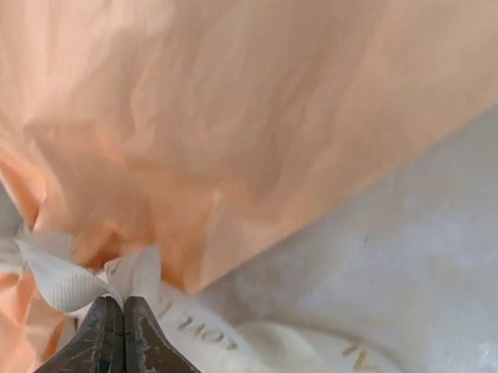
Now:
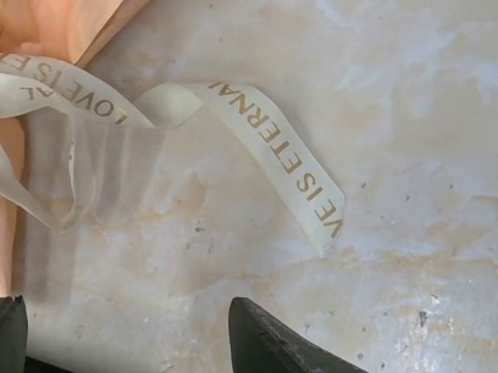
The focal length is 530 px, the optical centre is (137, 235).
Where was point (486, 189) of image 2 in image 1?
out of view
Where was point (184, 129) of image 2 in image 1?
out of view
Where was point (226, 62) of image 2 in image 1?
[374, 310]
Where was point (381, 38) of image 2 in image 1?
out of view
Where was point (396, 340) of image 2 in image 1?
out of view
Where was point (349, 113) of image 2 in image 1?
out of view
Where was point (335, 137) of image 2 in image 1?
out of view
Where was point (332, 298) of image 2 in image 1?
out of view
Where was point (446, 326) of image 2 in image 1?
out of view
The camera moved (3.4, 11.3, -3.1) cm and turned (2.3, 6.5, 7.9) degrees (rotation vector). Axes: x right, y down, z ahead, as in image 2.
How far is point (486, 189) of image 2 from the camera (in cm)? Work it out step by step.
Same point in image 1: out of view, so can't triangulate
Depth by eye ~ 22.6 cm
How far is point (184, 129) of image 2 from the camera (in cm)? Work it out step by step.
Same point in image 1: out of view, so can't triangulate
Depth by eye ~ 26.5 cm
